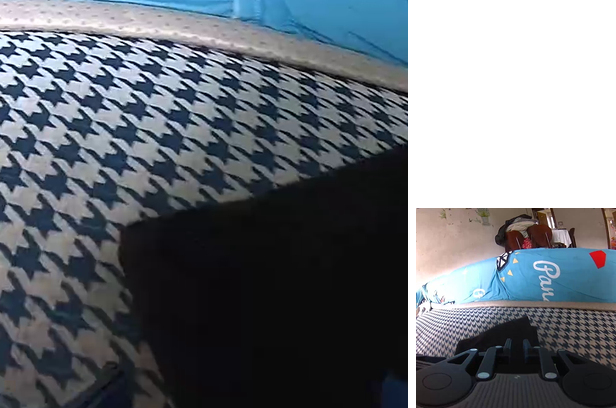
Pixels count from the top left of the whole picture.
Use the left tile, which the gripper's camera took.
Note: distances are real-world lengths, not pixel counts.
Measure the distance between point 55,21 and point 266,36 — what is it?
5.95 inches

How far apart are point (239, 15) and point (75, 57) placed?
0.407 ft

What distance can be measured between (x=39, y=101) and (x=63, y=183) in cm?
6.9

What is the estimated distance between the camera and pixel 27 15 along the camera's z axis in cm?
35.2

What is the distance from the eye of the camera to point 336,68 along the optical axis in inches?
14.10

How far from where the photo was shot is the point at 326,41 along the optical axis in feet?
1.231

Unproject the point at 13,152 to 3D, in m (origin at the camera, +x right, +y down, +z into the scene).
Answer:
(-0.100, -0.028, 0.262)

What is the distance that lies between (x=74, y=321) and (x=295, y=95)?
204mm

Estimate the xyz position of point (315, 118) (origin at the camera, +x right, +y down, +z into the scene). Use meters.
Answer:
(0.067, -0.053, 0.316)

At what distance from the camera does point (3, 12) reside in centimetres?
35.2

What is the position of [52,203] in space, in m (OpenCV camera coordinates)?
(-0.072, -0.001, 0.243)

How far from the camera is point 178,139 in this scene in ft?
0.931

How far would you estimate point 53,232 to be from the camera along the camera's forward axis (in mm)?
232

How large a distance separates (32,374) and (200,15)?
0.274 m

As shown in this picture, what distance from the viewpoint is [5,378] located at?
0.184 metres

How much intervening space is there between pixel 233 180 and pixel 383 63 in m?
0.185

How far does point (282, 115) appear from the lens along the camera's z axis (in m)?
0.313

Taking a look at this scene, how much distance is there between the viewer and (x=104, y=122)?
286 mm
